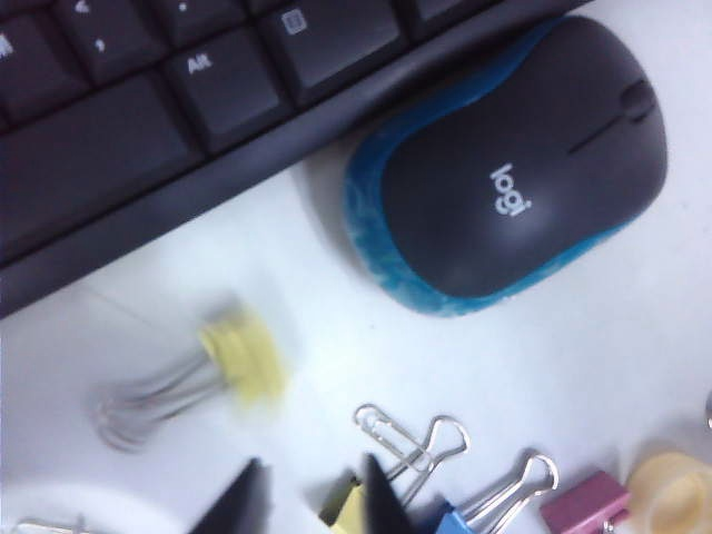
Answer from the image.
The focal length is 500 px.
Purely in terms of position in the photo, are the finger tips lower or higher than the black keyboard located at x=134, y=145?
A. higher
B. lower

B. lower

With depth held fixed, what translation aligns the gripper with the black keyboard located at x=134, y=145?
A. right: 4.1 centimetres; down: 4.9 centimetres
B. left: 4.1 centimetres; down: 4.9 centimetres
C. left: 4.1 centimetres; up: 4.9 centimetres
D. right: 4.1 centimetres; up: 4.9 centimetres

C. left: 4.1 centimetres; up: 4.9 centimetres

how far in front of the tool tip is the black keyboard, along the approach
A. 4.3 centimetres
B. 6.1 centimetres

A. 4.3 centimetres

